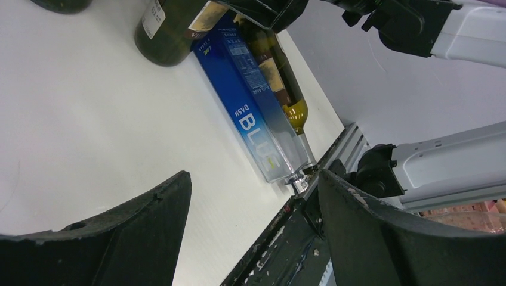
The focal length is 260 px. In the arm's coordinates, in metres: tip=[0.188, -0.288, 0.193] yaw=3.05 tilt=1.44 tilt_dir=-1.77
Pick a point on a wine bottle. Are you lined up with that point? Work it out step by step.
Wine bottle: pixel (178, 21)
Where the gripper would land if lowered straight down: (143, 228)
Offset right in the image ≈ -0.036 m (measured in the arm's xy plane; from this camera angle, the point appears right of the landing spot)
Offset up in the image ≈ 0.224 m
Image right, in the arm's axes = (cos(yaw), sin(yaw)) = (cos(3.05), sin(3.05)) = (-0.996, 0.091)
Image up, in the arm's axes = (-sin(yaw), cos(yaw)) = (-0.091, -0.996)
Move = offset right × image right + offset up × image up = -0.036 × (-0.996, 0.091) + 0.224 × (-0.091, -0.996) = (0.015, -0.226) m
New position = tip + move = (0.188, -0.288) + (0.015, -0.226) = (0.203, -0.514) m
Length of the move = √(0.015² + (-0.226)²) = 0.226 m
Lined up (within 0.02 m)? 0.226 ≥ 0.02, so no
